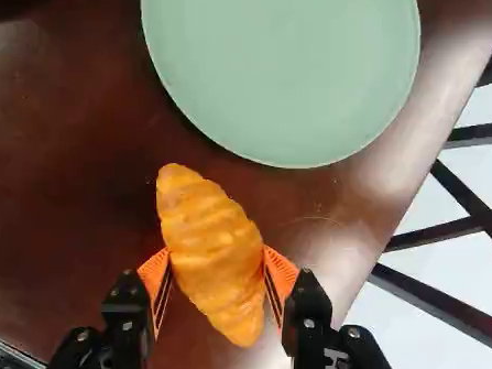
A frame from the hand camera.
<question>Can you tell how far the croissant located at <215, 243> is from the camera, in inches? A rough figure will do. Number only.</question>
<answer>6</answer>
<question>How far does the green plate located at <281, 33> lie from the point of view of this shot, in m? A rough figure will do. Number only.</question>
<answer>0.23</answer>
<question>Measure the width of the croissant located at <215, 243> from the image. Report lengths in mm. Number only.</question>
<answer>62</answer>
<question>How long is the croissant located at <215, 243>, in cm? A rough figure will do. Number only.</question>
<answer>13</answer>
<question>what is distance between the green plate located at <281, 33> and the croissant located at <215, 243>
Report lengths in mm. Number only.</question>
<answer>200</answer>
